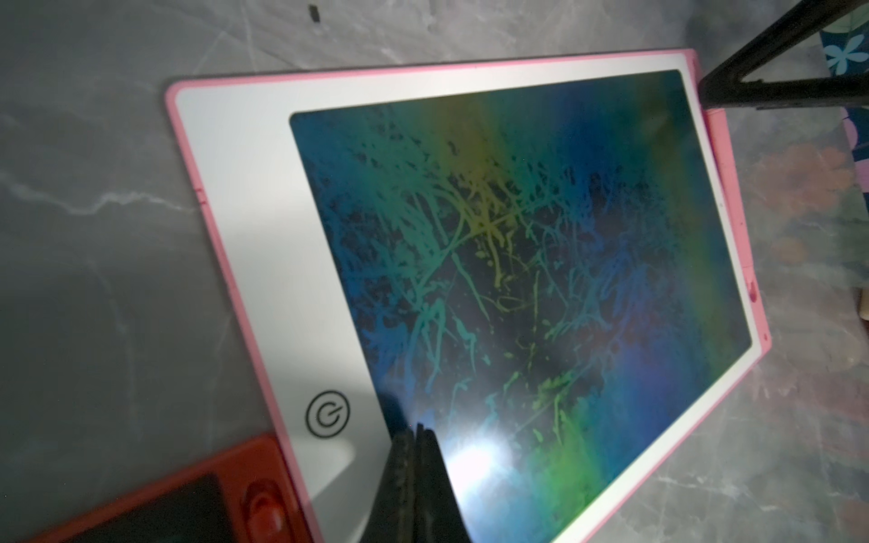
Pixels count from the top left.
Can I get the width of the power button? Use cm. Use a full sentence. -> Side to side, the width of the power button is about 1.2 cm.
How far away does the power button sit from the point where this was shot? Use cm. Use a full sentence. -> The power button sits 8.6 cm from the camera.
